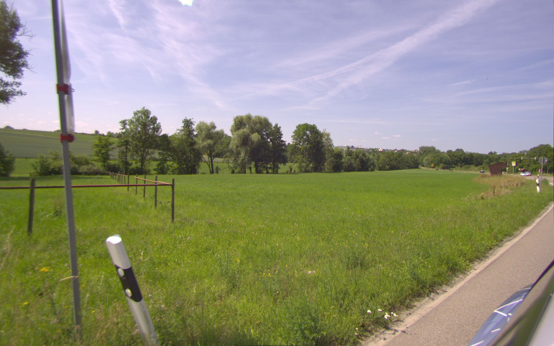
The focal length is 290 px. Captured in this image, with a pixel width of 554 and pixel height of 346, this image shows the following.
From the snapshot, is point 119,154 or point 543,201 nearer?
point 543,201

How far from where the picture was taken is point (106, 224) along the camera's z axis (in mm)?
7333

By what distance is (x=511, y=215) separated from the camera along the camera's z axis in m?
8.95

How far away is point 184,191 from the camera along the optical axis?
19572 millimetres

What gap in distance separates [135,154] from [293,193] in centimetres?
6273

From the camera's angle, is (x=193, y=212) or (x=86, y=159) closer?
(x=193, y=212)

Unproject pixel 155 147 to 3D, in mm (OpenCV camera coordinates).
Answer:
(-31458, -5770, 76738)

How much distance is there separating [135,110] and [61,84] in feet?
252

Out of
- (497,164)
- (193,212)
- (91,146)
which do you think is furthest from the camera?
(91,146)

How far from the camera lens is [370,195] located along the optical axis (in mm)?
17899

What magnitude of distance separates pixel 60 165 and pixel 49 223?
67.0m

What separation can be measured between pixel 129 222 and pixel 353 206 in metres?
8.86

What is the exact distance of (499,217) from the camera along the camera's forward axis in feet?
28.5

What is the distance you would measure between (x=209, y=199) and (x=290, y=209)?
5.60 meters

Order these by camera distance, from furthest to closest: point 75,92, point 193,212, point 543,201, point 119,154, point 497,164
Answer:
point 119,154, point 497,164, point 543,201, point 193,212, point 75,92

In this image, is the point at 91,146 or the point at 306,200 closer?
the point at 306,200

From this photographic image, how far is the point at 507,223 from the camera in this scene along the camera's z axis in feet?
24.7

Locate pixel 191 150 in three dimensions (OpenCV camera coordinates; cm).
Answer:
(-2290, -517, 7980)

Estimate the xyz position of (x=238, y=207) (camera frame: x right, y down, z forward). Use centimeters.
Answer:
(-143, 150, 1190)

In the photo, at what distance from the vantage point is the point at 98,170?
65.8m

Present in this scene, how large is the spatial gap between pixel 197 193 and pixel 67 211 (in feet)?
26.4

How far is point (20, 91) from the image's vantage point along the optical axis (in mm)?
56929

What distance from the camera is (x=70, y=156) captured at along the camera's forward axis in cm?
6643
